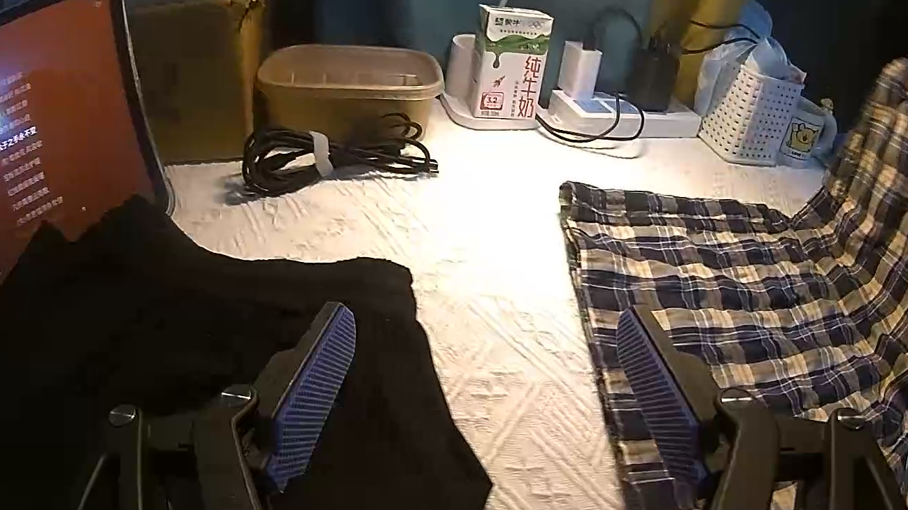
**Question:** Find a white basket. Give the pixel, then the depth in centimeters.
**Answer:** x=748, y=114, 41.4 centimetres

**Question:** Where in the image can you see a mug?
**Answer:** x=804, y=142

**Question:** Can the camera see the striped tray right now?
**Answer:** No.

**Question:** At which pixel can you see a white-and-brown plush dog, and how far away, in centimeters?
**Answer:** Can't see any white-and-brown plush dog.

